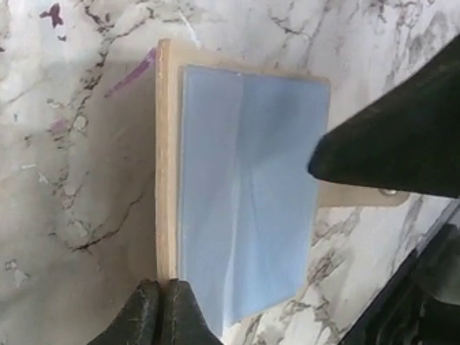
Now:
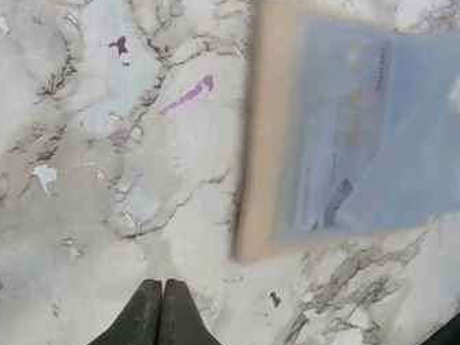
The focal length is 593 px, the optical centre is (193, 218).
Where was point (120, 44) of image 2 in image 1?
[54, 13]
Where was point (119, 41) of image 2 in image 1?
[52, 10]
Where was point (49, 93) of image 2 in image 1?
out of view
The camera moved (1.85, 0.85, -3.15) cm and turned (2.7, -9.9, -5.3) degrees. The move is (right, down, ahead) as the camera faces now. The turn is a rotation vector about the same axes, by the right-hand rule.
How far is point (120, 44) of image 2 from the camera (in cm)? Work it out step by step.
Match in image 1: (54, 13)
Lens distortion: small
Without the rotation = (54, 13) rotated by (-2.7, 9.9, 5.3) degrees = (177, 41)
Disparity in x = 177 - 120 = 57 px
Pixels from centre = 177 - 193 = -16 px
Depth = (focal length · move right - pixels from centre · move ahead) / disparity = (593 · 1.85 - (-16) · (-3.15)) / 57 = (1097.05 - 50.4) / 57 = 1046.65 / 57 = 18.4 cm
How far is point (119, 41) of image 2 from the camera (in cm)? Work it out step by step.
Match in image 1: (52, 10)
Lens distortion: small
Without the rotation = (52, 10) rotated by (-2.7, 9.9, 5.3) degrees = (176, 38)
Disparity in x = 176 - 119 = 57 px
Pixels from centre = 176 - 193 = -17 px
Depth = (focal length · move right - pixels from centre · move ahead) / disparity = (593 · 1.85 - (-17) · (-3.15)) / 57 = (1097.05 - 53.55) / 57 = 1043.5 / 57 = 18.3 cm
